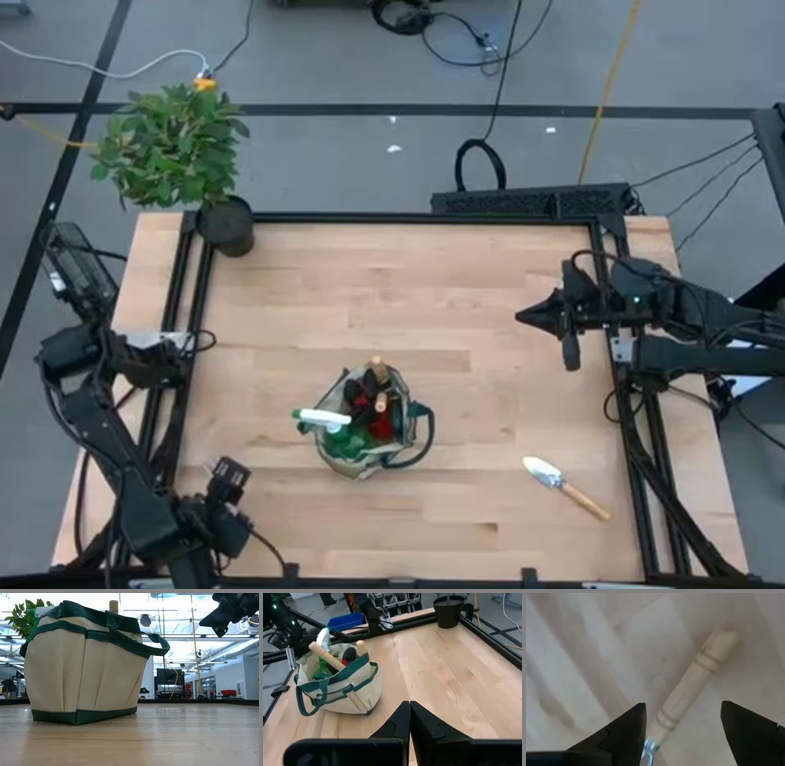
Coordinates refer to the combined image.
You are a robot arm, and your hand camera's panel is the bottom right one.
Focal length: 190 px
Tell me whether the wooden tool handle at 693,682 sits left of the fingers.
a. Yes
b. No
b.
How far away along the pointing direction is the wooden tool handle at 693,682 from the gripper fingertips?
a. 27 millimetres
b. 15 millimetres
a.
